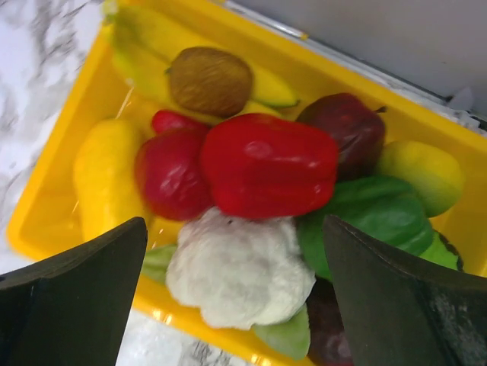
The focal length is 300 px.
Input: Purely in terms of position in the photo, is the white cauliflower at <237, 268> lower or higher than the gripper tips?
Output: lower
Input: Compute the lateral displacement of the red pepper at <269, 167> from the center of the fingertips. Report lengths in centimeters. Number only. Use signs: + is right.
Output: 2.2
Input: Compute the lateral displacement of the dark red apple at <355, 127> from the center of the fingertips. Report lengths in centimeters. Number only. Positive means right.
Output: 8.8
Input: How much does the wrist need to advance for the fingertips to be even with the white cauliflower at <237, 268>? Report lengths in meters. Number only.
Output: 0.011
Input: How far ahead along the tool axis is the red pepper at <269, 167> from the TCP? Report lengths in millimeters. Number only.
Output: 50
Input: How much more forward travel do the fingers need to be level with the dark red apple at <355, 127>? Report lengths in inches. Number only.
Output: 3.6
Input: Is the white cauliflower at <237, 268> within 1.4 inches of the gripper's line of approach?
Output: nope
